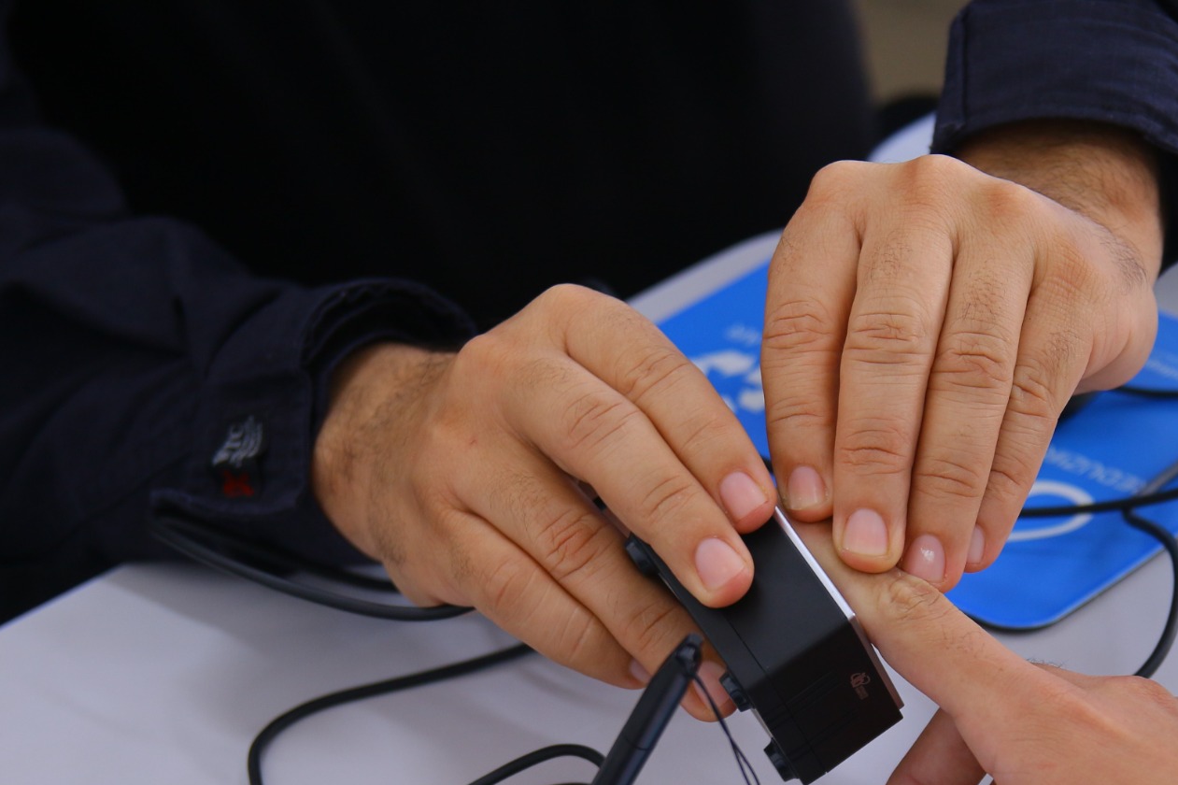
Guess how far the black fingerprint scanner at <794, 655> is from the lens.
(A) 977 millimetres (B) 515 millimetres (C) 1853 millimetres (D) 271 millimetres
B
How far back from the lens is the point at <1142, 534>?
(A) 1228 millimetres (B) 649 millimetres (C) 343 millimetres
B
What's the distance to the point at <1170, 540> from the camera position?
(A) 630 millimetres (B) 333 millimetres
A
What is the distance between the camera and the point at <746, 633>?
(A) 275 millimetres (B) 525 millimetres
B
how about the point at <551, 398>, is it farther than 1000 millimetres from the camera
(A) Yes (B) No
B
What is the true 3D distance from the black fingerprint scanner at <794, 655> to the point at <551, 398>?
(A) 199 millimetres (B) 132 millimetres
B
